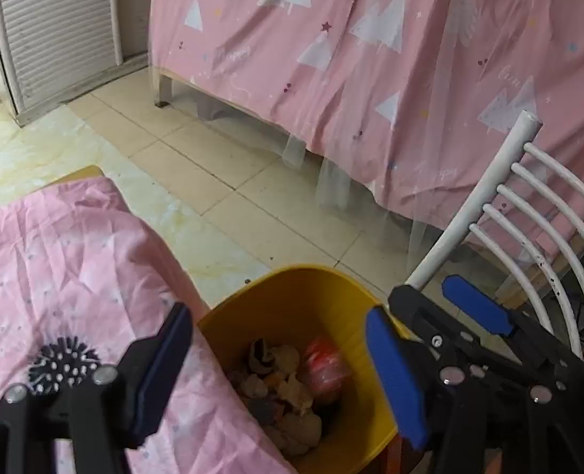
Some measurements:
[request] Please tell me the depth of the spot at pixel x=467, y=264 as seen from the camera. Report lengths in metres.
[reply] Approximately 1.217 metres.
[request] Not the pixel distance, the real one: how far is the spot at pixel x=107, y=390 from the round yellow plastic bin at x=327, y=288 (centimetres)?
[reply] Approximately 33.2 centimetres.
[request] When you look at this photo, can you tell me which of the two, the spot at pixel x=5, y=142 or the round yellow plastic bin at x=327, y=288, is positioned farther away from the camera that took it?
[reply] The spot at pixel x=5, y=142.
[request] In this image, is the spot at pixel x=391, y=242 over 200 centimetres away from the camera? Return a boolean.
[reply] False
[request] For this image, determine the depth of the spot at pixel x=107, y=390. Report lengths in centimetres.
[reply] Approximately 6.6 centimetres.
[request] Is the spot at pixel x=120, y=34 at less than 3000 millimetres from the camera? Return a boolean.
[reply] True
